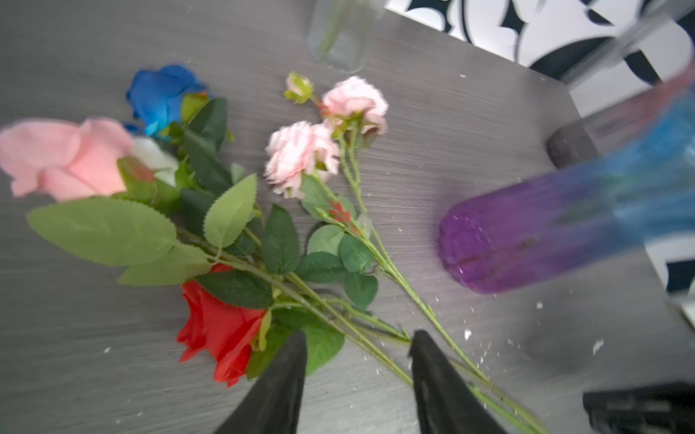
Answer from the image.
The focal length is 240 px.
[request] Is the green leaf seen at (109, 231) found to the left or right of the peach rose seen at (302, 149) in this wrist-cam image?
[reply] Left.
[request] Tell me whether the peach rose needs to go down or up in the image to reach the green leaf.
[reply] Down.
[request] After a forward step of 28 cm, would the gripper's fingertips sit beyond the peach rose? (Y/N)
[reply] Y.
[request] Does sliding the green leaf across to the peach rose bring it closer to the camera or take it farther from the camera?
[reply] Farther.
